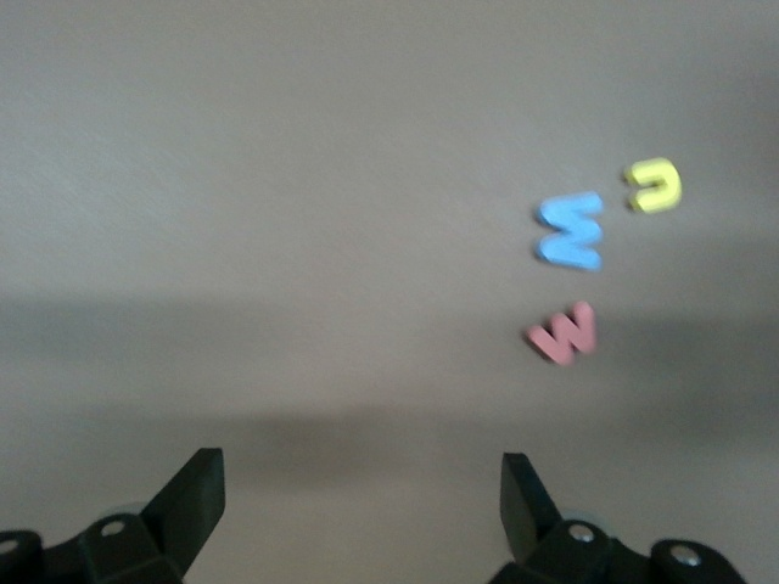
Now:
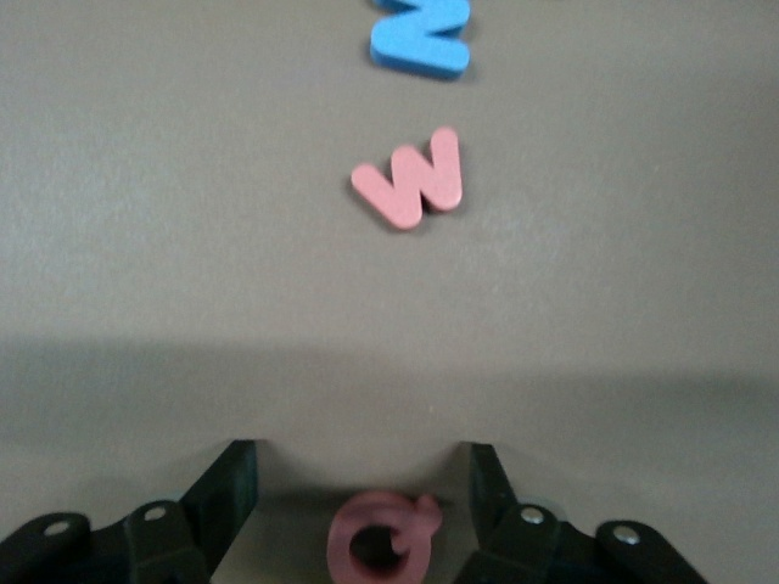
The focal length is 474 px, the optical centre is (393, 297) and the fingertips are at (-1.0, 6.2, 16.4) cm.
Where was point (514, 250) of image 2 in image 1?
[628, 379]
